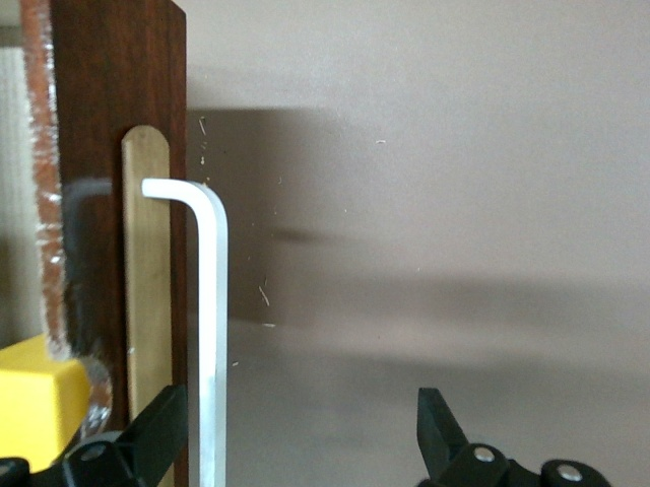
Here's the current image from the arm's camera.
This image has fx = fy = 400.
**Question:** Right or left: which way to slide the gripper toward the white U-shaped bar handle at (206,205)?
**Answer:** left

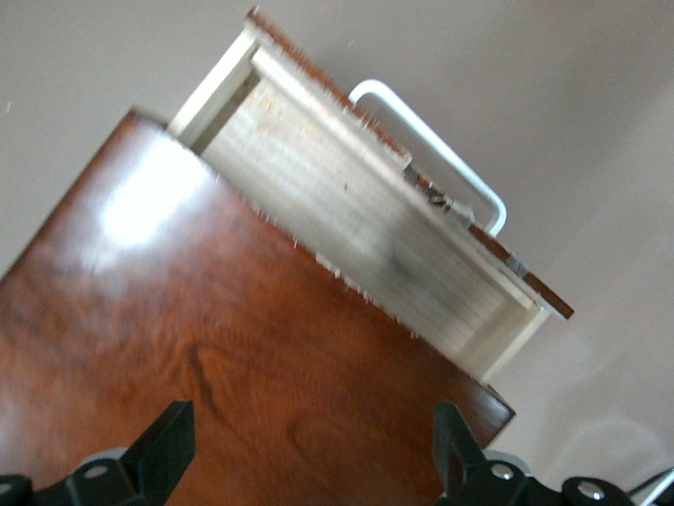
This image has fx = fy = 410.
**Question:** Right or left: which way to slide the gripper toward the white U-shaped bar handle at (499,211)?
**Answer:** right

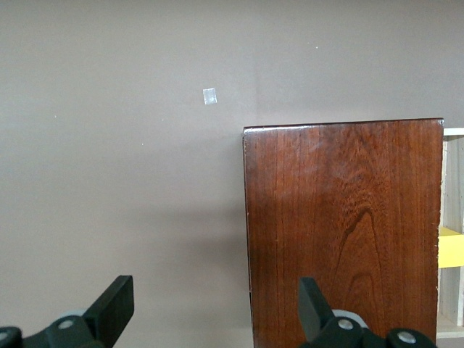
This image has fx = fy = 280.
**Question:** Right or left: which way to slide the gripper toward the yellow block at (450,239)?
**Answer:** right

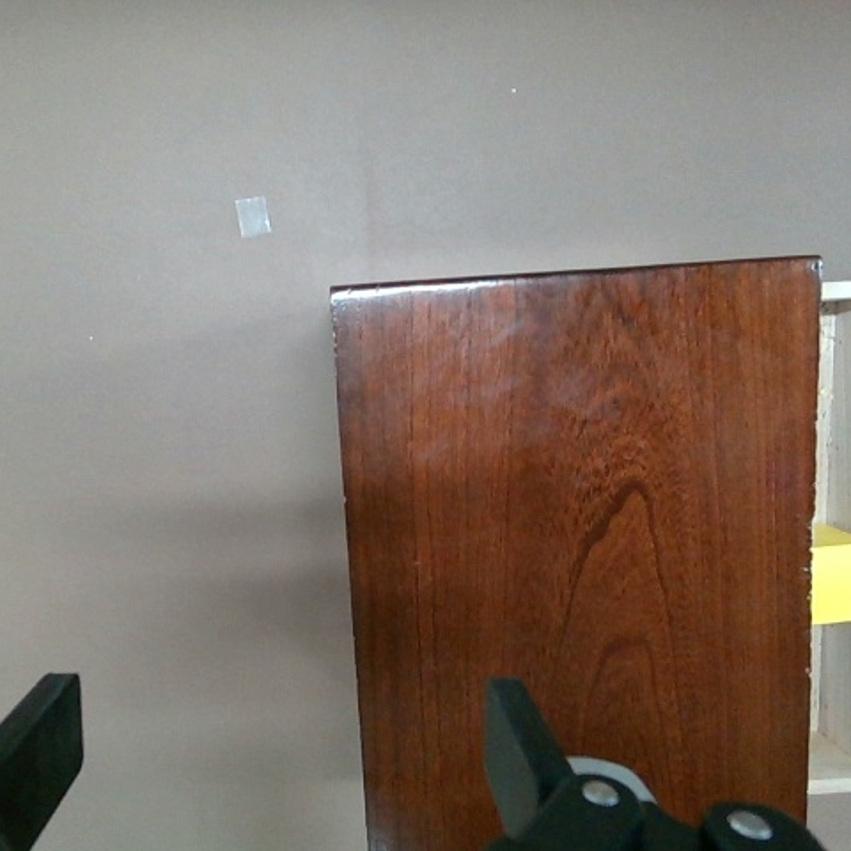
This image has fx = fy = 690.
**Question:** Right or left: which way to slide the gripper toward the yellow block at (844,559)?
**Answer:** right

